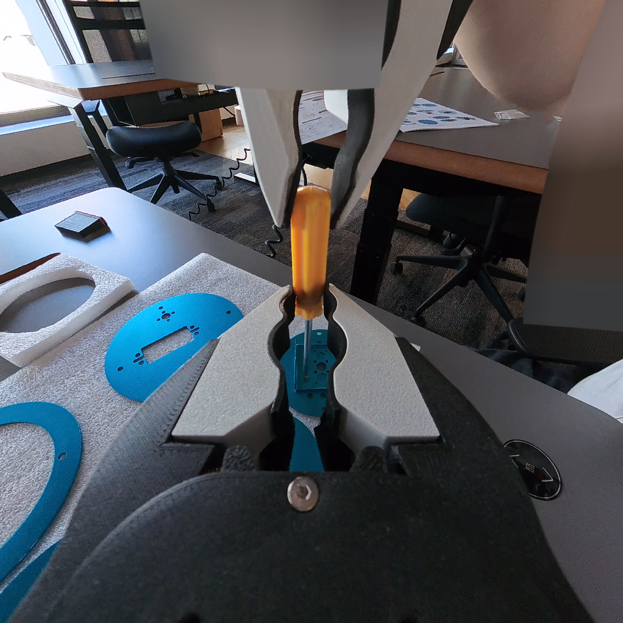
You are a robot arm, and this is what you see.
depth reading for the spot at (221, 457): 63 mm
depth reading for the spot at (390, 227): 629 mm
depth reading for the spot at (309, 134): 466 mm
depth reading for the spot at (557, 417): 196 mm
depth reading for the spot at (20, 487): 163 mm
depth reading for the spot at (569, 549): 146 mm
the spot at (406, 147) depth (from camera): 441 mm
